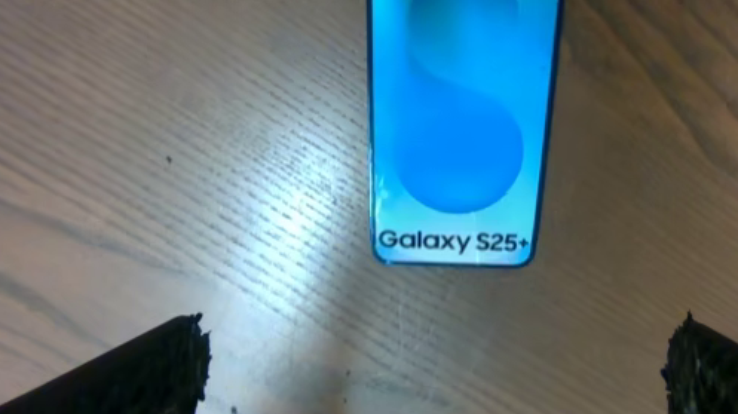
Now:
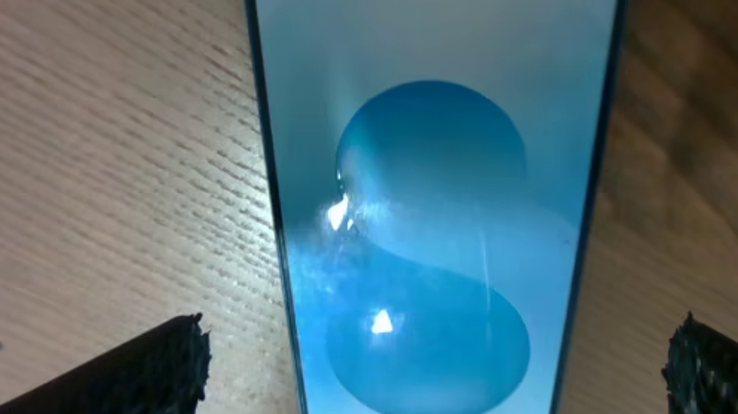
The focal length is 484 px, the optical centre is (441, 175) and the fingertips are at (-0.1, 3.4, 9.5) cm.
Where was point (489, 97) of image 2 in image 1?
out of view
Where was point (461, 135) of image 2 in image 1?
out of view
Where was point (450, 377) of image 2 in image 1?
[470, 174]
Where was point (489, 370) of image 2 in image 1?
[495, 168]
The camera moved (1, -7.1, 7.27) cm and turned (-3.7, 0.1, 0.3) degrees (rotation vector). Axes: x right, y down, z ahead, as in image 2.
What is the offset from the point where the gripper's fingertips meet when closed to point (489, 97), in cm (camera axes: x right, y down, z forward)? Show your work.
Same point in image 1: out of view, so can't triangulate
Depth by eye ≈ 10.3 cm
Right of the camera = (x - centre x) * depth / focal length = (489 - 441) * 10.3 / 484 = 1.0 cm
Down from the camera = (y - centre y) * depth / focal length = (97 - 175) * 10.3 / 484 = -1.7 cm
Offset = (right, down, depth) - fingertips = (1.0, -1.7, 10.3) - (-0.1, 3.4, 9.5) = (1.1, -5.1, 0.8) cm
Between the fingers? no
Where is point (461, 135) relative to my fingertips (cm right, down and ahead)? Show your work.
Same point in image 1: out of view, so can't triangulate
Depth by eye ≈ 10.6 cm
Right of the camera = (x - centre x) * depth / focal length = (461 - 441) * 10.6 / 484 = 0.4 cm
Down from the camera = (y - centre y) * depth / focal length = (135 - 175) * 10.6 / 484 = -0.9 cm
Offset = (right, down, depth) - fingertips = (0.4, -0.9, 10.6) - (-0.1, 3.4, 9.5) = (0.5, -4.3, 1.1) cm
Between the fingers? no
